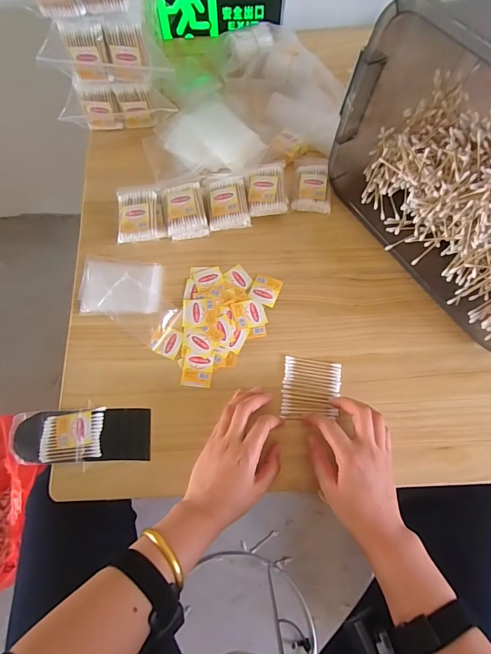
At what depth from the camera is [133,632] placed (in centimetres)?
29.8

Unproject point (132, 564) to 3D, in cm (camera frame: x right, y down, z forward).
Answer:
(-10.5, 22.1, 33.7)

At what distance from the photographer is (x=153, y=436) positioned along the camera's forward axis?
1.492 feet

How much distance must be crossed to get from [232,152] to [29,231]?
794mm

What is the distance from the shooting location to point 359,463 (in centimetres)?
37.7

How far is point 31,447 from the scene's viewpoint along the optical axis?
1.461ft

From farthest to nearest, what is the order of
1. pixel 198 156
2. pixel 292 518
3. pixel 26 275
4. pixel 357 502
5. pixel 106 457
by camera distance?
1. pixel 26 275
2. pixel 292 518
3. pixel 198 156
4. pixel 106 457
5. pixel 357 502

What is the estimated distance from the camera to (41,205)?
1315 millimetres

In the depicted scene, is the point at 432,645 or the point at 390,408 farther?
the point at 390,408

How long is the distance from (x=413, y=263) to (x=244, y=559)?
2.472ft

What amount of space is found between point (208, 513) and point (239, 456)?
6.5cm

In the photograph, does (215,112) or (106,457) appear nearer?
(106,457)

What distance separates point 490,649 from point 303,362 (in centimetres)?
30.7

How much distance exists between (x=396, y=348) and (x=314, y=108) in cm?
41.2

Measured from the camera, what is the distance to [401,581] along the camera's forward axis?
32.6cm

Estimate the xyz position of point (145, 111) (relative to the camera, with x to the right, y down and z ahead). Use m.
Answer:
(-0.157, -0.339, 0.571)

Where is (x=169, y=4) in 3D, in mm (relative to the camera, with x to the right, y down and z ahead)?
(-126, -537, 604)

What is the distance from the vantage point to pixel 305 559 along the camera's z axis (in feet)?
2.722

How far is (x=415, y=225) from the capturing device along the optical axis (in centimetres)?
51.1

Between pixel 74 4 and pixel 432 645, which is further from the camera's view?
pixel 74 4

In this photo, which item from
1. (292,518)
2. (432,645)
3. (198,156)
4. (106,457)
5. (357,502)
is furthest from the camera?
(292,518)

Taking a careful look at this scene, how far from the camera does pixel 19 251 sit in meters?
1.049

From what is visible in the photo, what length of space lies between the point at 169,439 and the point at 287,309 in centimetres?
22.8
